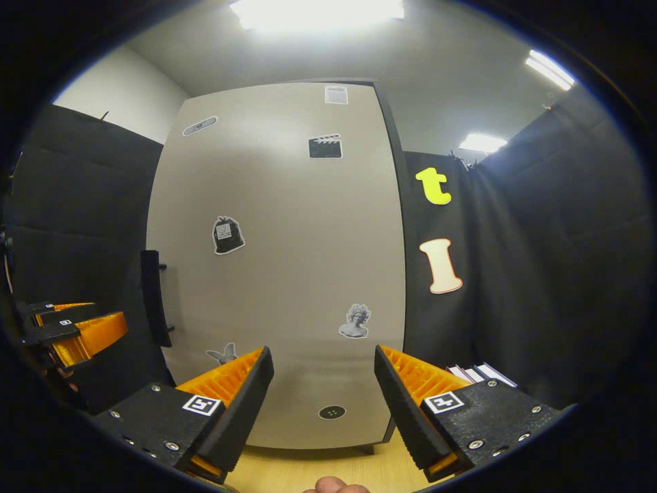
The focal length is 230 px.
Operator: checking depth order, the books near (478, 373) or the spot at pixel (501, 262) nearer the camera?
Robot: the books near (478, 373)
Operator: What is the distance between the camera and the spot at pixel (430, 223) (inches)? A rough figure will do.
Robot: about 40 in
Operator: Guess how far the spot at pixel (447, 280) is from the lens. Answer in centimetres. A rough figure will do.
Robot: about 87 cm
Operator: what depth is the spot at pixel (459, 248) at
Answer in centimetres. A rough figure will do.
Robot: about 93 cm
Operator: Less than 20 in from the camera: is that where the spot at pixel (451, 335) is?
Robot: no
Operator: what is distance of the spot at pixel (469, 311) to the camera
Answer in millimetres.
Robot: about 797 mm
